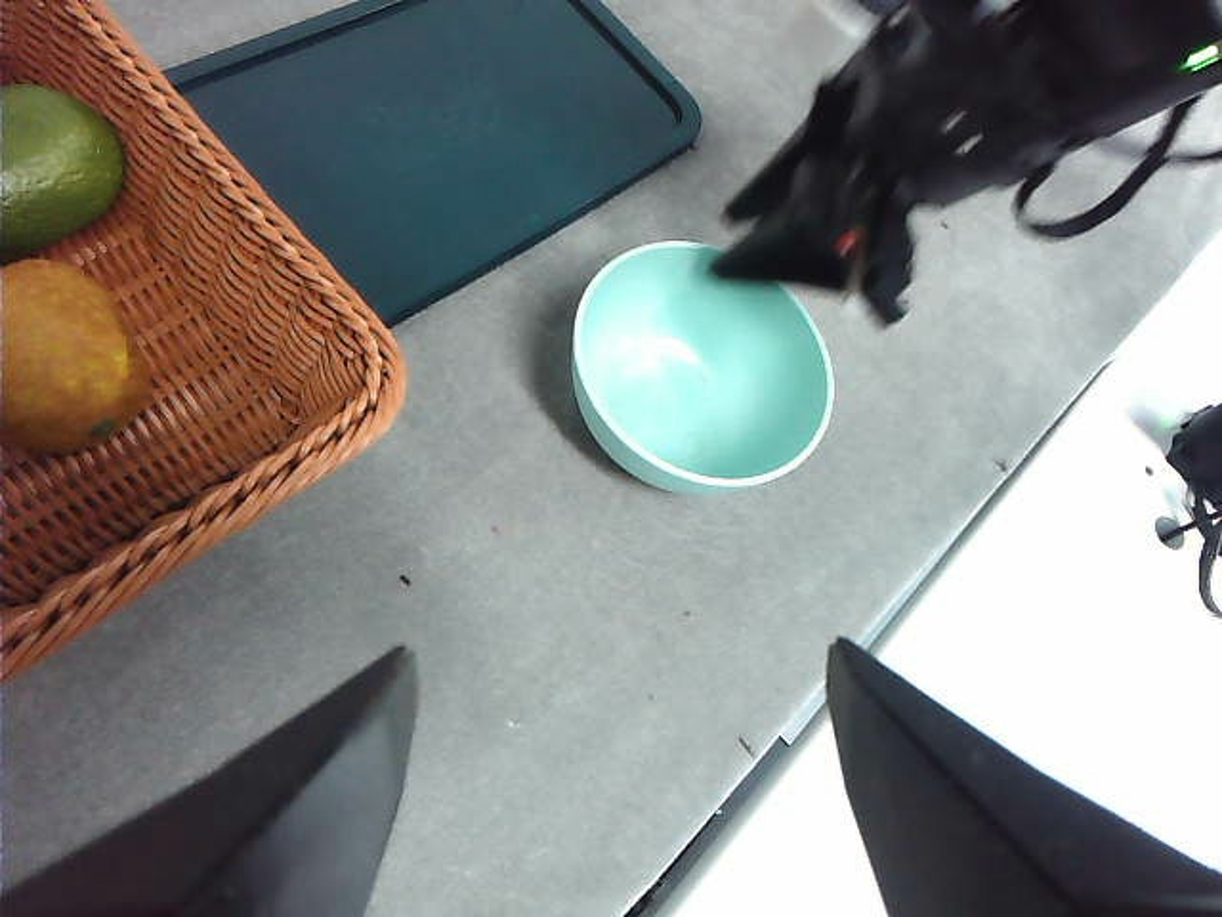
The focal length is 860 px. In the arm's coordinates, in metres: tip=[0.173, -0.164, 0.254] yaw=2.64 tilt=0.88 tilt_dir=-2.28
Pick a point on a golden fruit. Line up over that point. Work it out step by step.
Golden fruit: at (56, 354)
Going straight down, the gripper lands at: (477, 833)
Gap right in the picture: about -0.159 m
Gap up in the picture: about 0.141 m
Picture right, in the arm's axes = (cos(yaw), sin(yaw)) = (cos(2.64), sin(2.64)) = (-0.877, 0.481)
Picture up, in the arm's axes = (-sin(yaw), cos(yaw)) = (-0.481, -0.877)
Move = gap right * picture right + gap up * picture up = -0.159 * (-0.877, 0.481) + 0.141 * (-0.481, -0.877) = (0.072, -0.200) m
Goal = tip + move = (0.173, -0.164) + (0.072, -0.200) = (0.245, -0.364) m
Length of the move = sqrt(0.072^2 + (-0.200)^2) = 0.213 m
Lined up before the move (within 0.02 m)? 0.213 >= 0.02, so no
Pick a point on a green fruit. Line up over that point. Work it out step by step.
Green fruit: at (52, 163)
Going straight down, the gripper lands at: (477, 833)
Gap right in the picture: about -0.180 m
Gap up in the picture: about 0.217 m
Picture right, in the arm's axes = (cos(yaw), sin(yaw)) = (cos(2.64), sin(2.64)) = (-0.877, 0.481)
Picture up, in the arm's axes = (-sin(yaw), cos(yaw)) = (-0.481, -0.877)
Move = gap right * picture right + gap up * picture up = -0.180 * (-0.877, 0.481) + 0.217 * (-0.481, -0.877) = (0.053, -0.277) m
Goal = tip + move = (0.173, -0.164) + (0.053, -0.277) = (0.226, -0.441) m
Length of the move = sqrt(0.053^2 + (-0.277)^2) = 0.282 m
Lined up before the move (within 0.02 m)? 0.282 >= 0.02, so no
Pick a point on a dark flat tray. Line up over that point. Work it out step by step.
Dark flat tray: at (440, 134)
Going straight down, the gripper lands at: (477, 833)
Gap right in the picture: about -0.046 m
Gap up in the picture: about 0.327 m
Picture right, in the arm's axes = (cos(yaw), sin(yaw)) = (cos(2.64), sin(2.64)) = (-0.877, 0.481)
Picture up, in the arm's axes = (-sin(yaw), cos(yaw)) = (-0.481, -0.877)
Move = gap right * picture right + gap up * picture up = -0.046 * (-0.877, 0.481) + 0.327 * (-0.481, -0.877) = (-0.117, -0.309) m
Goal = tip + move = (0.173, -0.164) + (-0.117, -0.309) = (0.056, -0.473) m
Length of the move = sqrt((-0.117)^2 + (-0.309)^2) = 0.330 m
Lined up before the move (within 0.02 m)? 0.330 >= 0.02, so no
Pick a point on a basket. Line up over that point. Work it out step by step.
Basket: at (230, 362)
Going straight down, the gripper lands at: (477, 833)
Gap right in the picture: about -0.117 m
Gap up in the picture: about 0.176 m
Picture right, in the arm's axes = (cos(yaw), sin(yaw)) = (cos(2.64), sin(2.64)) = (-0.877, 0.481)
Picture up, in the arm's axes = (-sin(yaw), cos(yaw)) = (-0.481, -0.877)
Move = gap right * picture right + gap up * picture up = -0.117 * (-0.877, 0.481) + 0.176 * (-0.481, -0.877) = (0.018, -0.211) m
Goal = tip + move = (0.173, -0.164) + (0.018, -0.211) = (0.191, -0.375) m
Length of the move = sqrt(0.018^2 + (-0.211)^2) = 0.212 m
Lined up before the move (within 0.02 m)? 0.212 >= 0.02, so no
